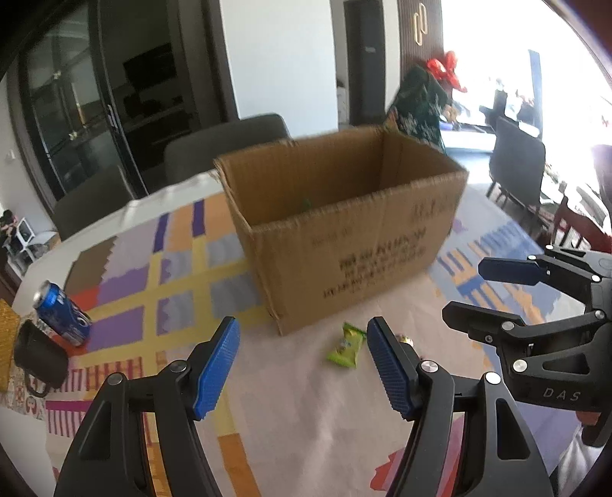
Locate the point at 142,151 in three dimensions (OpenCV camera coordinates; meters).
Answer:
(-2.175, -1.469, 2.384)

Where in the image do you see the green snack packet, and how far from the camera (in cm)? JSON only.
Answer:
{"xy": [344, 346], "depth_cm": 22.1}

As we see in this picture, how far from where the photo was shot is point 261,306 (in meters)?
0.276

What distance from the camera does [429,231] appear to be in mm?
219

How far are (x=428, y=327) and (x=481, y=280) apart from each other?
0.126m

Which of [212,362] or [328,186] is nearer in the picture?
[212,362]

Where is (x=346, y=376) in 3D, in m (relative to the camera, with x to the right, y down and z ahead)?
(0.043, 0.115, 0.211)

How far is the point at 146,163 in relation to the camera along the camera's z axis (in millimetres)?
2507

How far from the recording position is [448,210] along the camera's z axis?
0.210 m

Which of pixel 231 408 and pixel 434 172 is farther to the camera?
pixel 434 172

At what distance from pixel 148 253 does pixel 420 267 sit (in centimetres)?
44.5

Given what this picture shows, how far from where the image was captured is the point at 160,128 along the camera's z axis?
229.9cm

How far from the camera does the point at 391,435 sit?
163 millimetres

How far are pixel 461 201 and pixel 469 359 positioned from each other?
33.4 centimetres

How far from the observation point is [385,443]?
0.519 ft

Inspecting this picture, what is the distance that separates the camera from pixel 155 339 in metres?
0.248

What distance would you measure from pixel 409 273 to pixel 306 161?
187 millimetres

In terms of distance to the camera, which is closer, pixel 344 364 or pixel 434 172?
pixel 344 364
